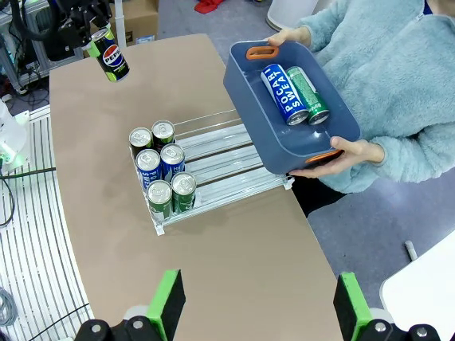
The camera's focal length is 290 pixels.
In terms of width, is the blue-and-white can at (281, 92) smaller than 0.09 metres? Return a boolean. True
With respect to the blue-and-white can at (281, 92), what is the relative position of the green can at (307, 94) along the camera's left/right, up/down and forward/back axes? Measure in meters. right by 0.054, down by 0.001 and forward by 0.001
